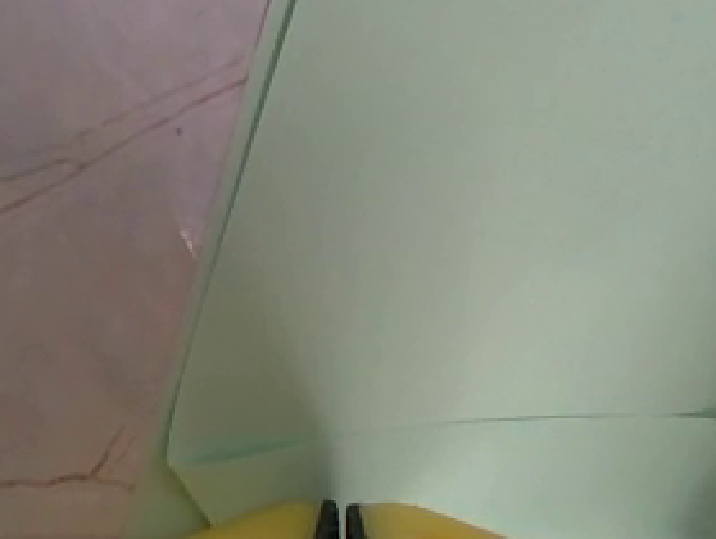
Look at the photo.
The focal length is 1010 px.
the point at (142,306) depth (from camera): 72 mm
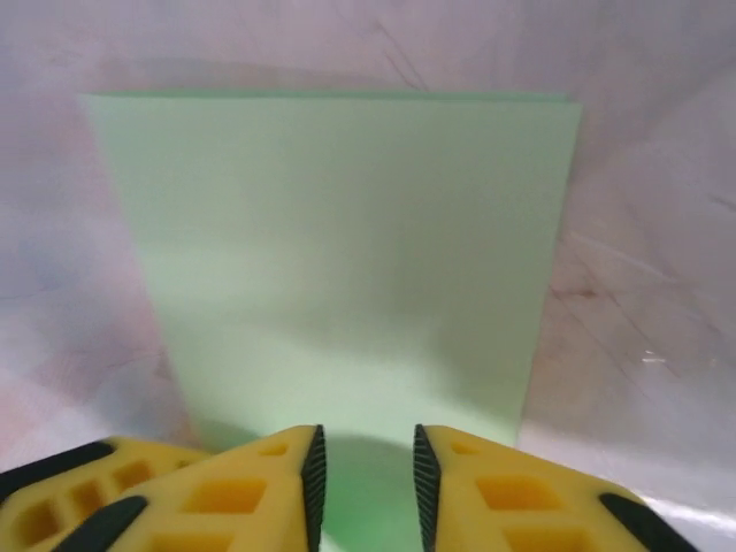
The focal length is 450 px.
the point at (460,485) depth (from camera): 65 mm
